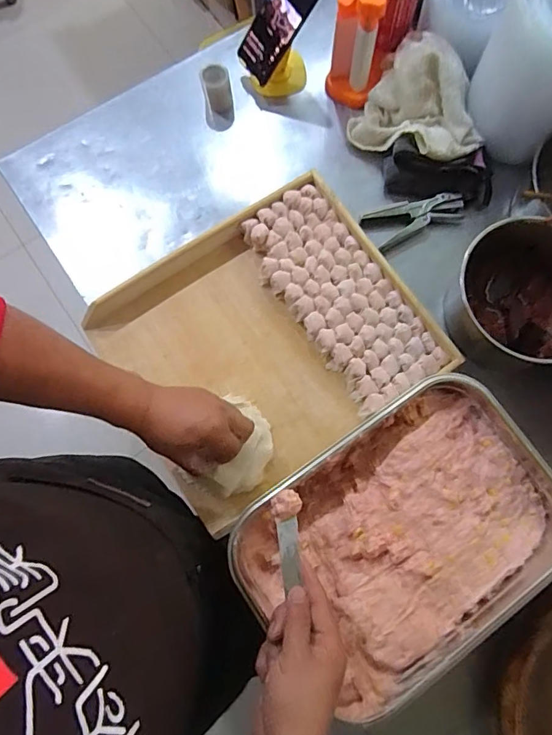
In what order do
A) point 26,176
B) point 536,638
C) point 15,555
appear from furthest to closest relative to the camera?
point 26,176
point 536,638
point 15,555

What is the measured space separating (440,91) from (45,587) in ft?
2.48

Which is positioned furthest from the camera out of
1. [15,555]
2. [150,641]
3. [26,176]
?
[26,176]

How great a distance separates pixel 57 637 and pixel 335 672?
24.4cm

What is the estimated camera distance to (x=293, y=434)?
63.3cm

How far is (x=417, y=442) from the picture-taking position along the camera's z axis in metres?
0.55

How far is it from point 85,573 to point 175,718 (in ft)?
0.42

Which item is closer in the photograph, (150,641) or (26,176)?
(150,641)

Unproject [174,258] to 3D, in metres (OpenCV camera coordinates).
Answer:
(-0.136, -0.148, 0.651)

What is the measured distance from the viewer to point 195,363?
64.9cm

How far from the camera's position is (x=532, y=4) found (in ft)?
1.80

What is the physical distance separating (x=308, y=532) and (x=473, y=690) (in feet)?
0.91

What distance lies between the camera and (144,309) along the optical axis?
69.1 cm

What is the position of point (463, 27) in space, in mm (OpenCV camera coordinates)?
(293, -532, 704)

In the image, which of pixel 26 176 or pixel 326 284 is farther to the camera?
pixel 26 176

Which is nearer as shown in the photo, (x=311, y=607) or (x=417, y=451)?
(x=311, y=607)

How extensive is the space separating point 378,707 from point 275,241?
0.56 meters

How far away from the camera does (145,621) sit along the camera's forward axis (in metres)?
0.36

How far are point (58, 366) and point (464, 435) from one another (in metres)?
0.45

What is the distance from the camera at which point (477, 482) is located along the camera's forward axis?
54.0 centimetres

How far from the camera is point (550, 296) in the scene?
2.059 feet

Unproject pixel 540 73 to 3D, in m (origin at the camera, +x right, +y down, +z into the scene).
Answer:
(0.336, -0.375, 0.567)

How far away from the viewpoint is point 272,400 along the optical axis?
64.4cm
